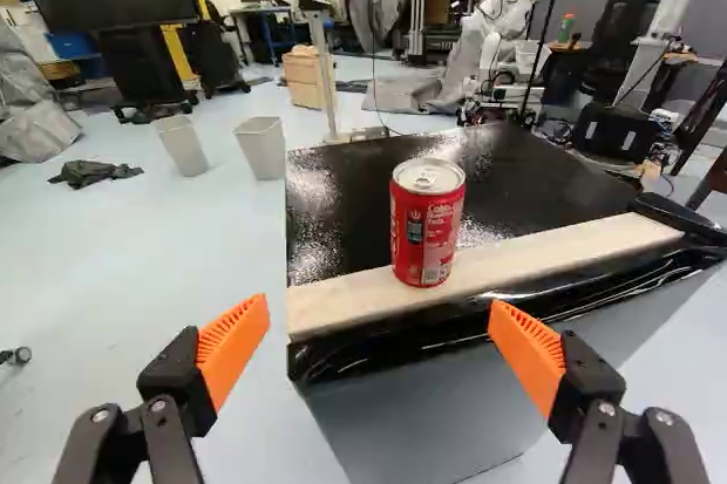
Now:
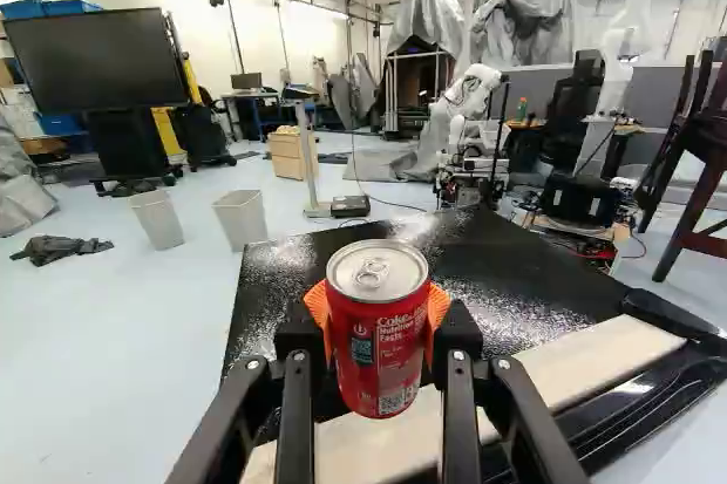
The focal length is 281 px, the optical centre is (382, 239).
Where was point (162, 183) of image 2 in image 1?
[179, 110]
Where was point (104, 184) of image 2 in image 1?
[124, 111]
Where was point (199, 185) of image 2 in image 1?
[216, 113]
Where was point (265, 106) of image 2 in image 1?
[277, 22]
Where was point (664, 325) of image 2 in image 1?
[666, 220]
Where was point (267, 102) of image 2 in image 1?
[279, 18]
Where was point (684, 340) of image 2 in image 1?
[681, 233]
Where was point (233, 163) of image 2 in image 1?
[248, 89]
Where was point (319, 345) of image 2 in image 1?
moved
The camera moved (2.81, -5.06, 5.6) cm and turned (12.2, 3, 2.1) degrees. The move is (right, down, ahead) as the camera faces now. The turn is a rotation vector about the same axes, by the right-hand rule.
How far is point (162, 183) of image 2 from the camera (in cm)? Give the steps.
Match in image 1: (179, 110)
Lens distortion: small
With the camera's turn undone = (179, 110) rotated by (-12.2, -3, -2.1) degrees = (167, 181)
Parallax in x = 167 - 162 = 5 px, too small to triangulate
Depth by eye ≈ 356.8 cm
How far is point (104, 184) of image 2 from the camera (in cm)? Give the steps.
Match in image 1: (124, 111)
Lens distortion: small
With the camera's turn undone = (124, 111) rotated by (-12.2, -3, -2.1) degrees = (111, 183)
Parallax in x = 111 - 104 = 7 px, too small to triangulate
Depth by eye ≈ 363.3 cm
